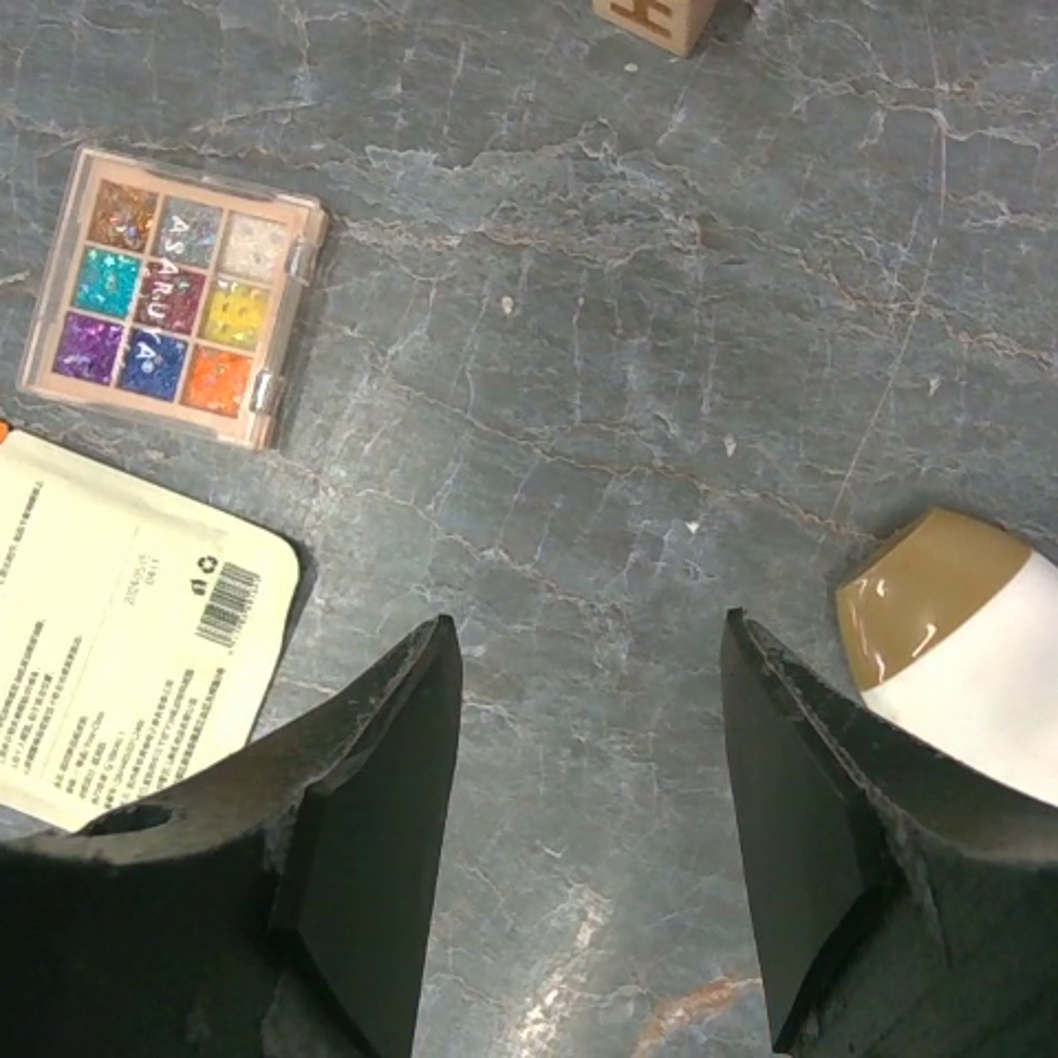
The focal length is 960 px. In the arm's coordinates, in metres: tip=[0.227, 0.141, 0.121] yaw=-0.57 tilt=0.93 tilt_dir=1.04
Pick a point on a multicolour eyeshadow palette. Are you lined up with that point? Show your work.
Multicolour eyeshadow palette: at (186, 252)
Where the gripper would land if it went straight down: (615, 610)
Offset right in the picture ≈ -0.119 m
Offset up in the picture ≈ 0.099 m
Picture right, in the arm's axes = (cos(yaw), sin(yaw)) = (cos(-0.57), sin(-0.57)) = (0.842, -0.540)
Picture up, in the arm's axes = (-sin(yaw), cos(yaw)) = (0.540, 0.842)
Move = offset right * picture right + offset up * picture up = -0.119 * (0.842, -0.540) + 0.099 * (0.540, 0.842) = (-0.047, 0.148) m
Target = tip + move = (0.227, 0.141) + (-0.047, 0.148) = (0.180, 0.289) m
Distance to move = sqrt((-0.047)^2 + 0.148^2) = 0.155 m
Lined up (within 0.02 m)? 0.155 >= 0.02, so no
